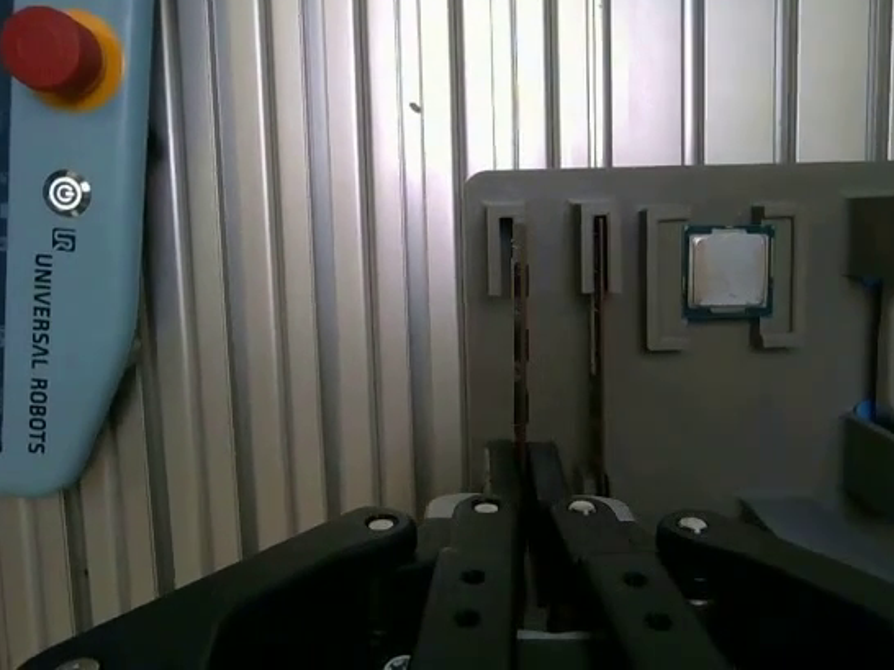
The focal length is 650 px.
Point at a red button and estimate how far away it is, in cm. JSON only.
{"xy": [48, 48], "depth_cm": 22.1}
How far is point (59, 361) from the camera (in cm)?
25.0
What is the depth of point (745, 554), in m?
0.096
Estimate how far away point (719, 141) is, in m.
0.272
